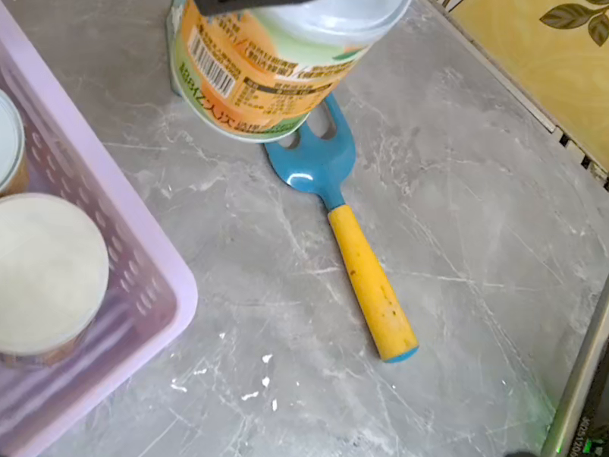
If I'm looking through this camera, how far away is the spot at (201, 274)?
About 0.320 metres.

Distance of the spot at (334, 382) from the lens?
About 0.336 metres.

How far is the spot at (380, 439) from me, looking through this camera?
About 0.337 metres.

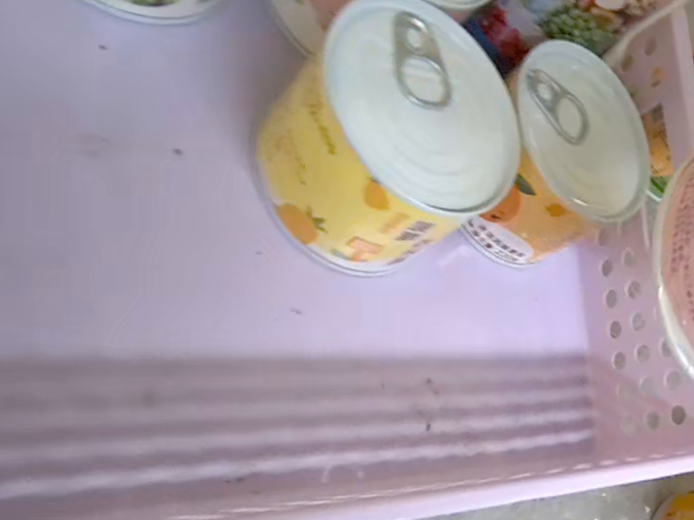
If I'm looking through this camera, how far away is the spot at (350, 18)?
About 0.248 metres.

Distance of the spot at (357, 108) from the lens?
About 0.238 metres.

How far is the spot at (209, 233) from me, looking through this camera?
About 0.273 metres.

